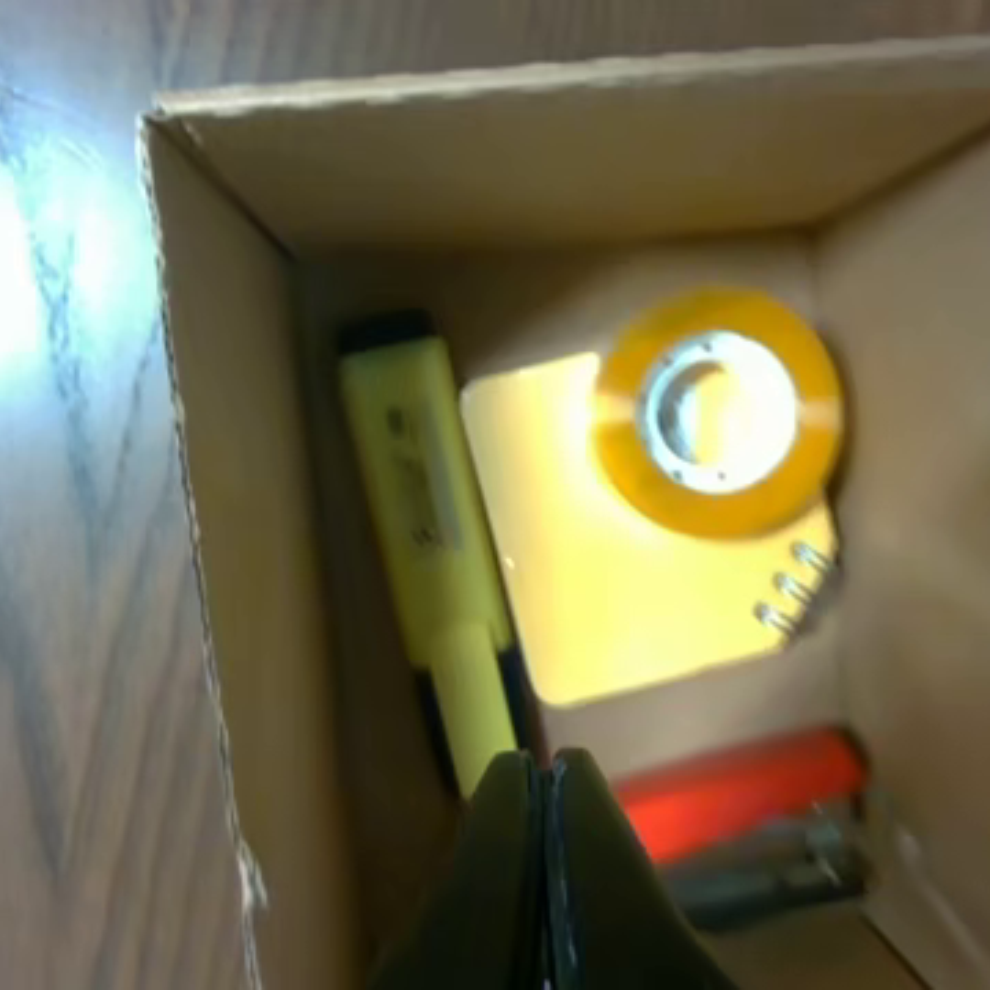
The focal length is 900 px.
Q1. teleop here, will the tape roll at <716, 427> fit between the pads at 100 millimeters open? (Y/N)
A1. Y

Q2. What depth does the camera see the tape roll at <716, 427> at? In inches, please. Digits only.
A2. 7.9

